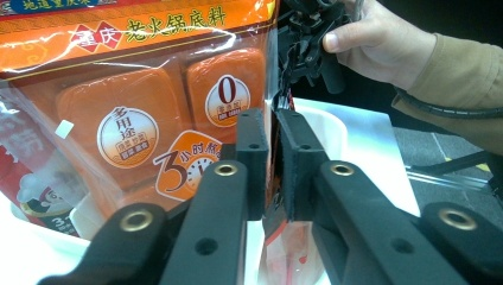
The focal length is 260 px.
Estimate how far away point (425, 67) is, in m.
0.279
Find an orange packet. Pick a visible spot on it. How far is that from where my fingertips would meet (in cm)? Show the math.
Where the fingertips would meet: at (262, 131), depth ≈ 10.8 cm
Orange packet: at (135, 119), depth ≈ 14.9 cm
Ahead = object depth - fingertip depth = 14.9 - 10.8 = 4.1 cm
Right of the fingertips ≈ -7.2 cm
Down from the fingertips ≈ -0.9 cm
Straight-line distance = sqrt(ahead^2 + right^2 + down^2) = sqrt(4.1^2 + (-7.2)^2 + (-0.9)^2) = 8.3 cm
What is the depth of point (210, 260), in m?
0.049
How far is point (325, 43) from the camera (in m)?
0.254
